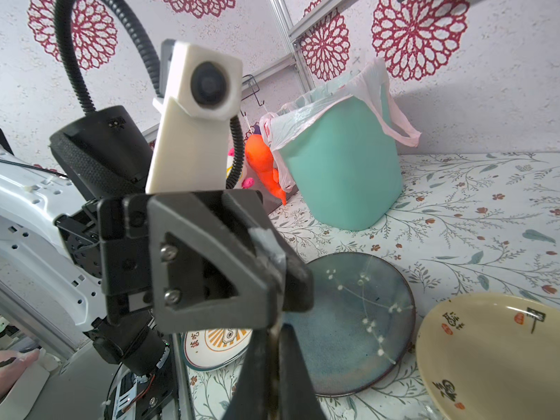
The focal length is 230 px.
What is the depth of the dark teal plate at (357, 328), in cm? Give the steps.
Real size: about 20.3 cm
Edge pixels: (324, 255), (379, 379)
Size in pixels = sqrt((379 - 324)^2 + (379 - 255)^2) = 136 px
Distance = focal length * real size / size in pixels = 230 * 20.3 / 136 = 34.3 cm
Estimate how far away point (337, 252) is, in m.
0.43
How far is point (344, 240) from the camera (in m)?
0.49
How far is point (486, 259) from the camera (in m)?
0.32
